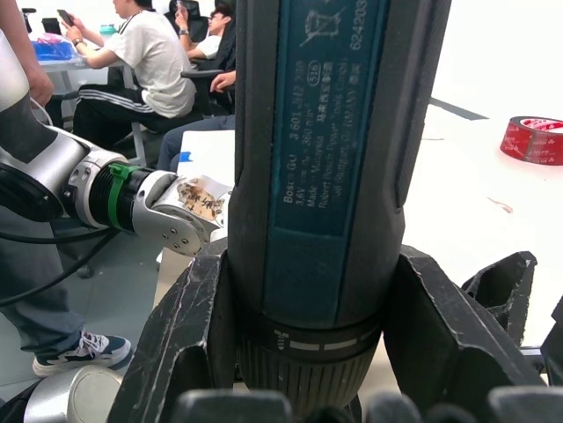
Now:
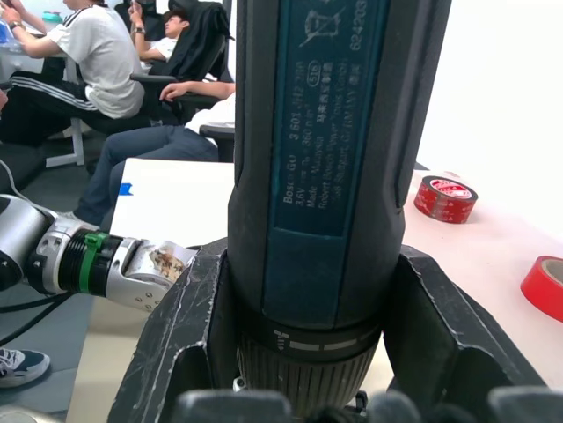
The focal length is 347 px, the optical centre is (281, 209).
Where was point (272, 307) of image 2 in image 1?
on the gripper
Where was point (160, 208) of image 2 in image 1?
[221, 170]
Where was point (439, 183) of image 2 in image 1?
[531, 123]
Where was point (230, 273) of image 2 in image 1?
on the gripper
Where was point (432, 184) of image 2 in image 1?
[523, 123]
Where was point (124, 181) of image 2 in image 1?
[183, 150]
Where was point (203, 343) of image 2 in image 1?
on the gripper
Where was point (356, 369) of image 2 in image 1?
on the gripper
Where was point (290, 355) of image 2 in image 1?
on the gripper
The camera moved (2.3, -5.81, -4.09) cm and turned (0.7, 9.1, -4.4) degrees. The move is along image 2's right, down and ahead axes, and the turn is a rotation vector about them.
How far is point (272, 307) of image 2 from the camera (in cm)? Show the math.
Same point in image 1: it moves with the camera, so can't triangulate
Estimated depth ≈ 7.0 cm
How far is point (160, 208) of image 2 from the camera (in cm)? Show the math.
Same point in image 1: (221, 170)
Lens distortion: small
Without the rotation = (221, 170) rotated by (-0.7, -9.1, 4.4) degrees = (166, 166)
Parallax in y = 166 − 208 = -42 px
Pixels from centre = 166 − 209 = -43 px
Depth = (focal length × move down − pixels from centre × move ahead) / parallax = (347 × (-5.81) − (-43) × (-4.09)) / (-42) = (-2016.07 − 175.87) / (-42) = -2191.94 / (-42) = 52.2 cm
